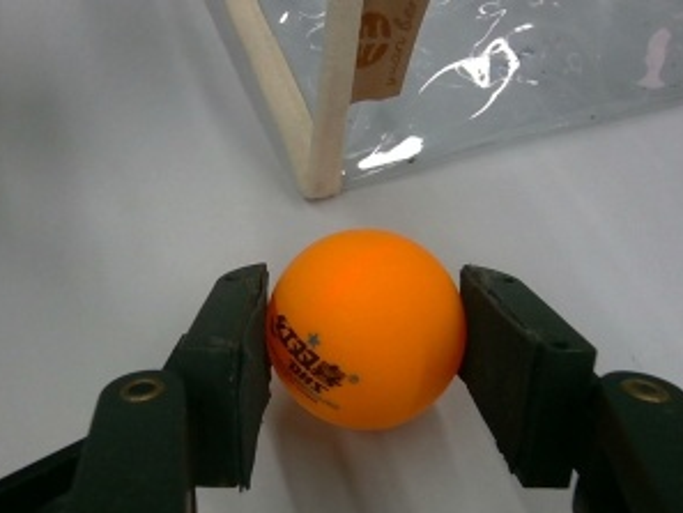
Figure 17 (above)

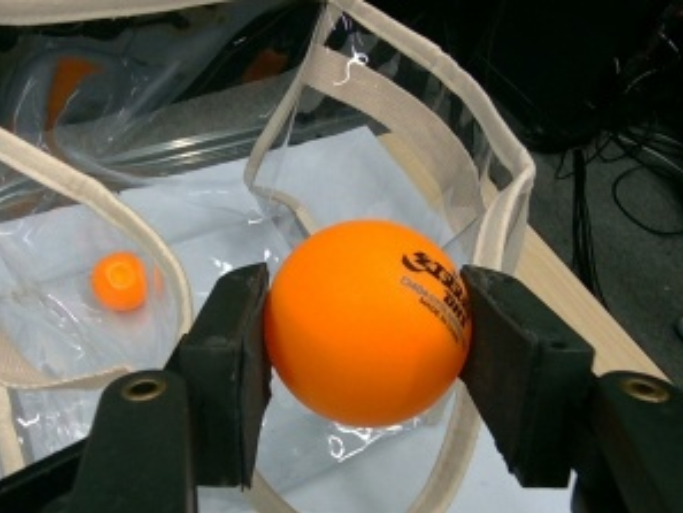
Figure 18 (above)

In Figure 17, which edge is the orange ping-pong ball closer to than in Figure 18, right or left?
right
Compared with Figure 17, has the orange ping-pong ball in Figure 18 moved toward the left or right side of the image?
left
